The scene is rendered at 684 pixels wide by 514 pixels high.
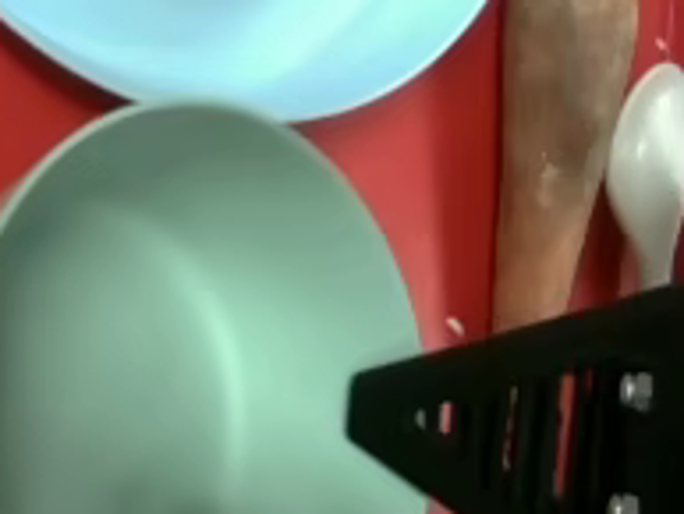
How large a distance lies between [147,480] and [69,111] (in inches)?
3.30

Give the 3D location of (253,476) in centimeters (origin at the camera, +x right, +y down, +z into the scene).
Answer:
(-2.1, 5.0, 26.1)

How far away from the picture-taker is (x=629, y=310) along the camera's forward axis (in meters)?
0.206

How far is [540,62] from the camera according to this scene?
0.309 m

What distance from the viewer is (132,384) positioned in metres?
0.253

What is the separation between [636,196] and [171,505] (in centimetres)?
16.5

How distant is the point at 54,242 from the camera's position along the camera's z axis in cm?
23.7

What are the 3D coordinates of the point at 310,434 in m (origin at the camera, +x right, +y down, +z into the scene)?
(-0.008, 0.039, 0.258)

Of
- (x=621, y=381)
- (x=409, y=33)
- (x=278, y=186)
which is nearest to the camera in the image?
(x=621, y=381)

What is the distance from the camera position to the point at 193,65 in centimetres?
26.0

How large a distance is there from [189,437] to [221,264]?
0.133 feet

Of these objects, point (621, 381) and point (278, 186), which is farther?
point (278, 186)

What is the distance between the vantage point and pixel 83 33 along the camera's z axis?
243mm

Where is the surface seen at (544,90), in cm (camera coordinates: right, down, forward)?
(4.9, -4.2, 30.9)

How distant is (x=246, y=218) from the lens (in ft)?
0.807

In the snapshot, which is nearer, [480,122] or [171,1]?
[171,1]

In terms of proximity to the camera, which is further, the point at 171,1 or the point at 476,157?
the point at 476,157

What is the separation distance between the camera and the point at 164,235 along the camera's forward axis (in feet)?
0.820

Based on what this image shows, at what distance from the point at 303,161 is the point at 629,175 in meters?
0.142

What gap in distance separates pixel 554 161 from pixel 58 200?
0.137 m

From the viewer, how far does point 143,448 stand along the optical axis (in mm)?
254

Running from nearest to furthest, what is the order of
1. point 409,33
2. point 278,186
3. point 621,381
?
point 621,381, point 278,186, point 409,33

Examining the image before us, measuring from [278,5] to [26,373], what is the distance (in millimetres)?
107
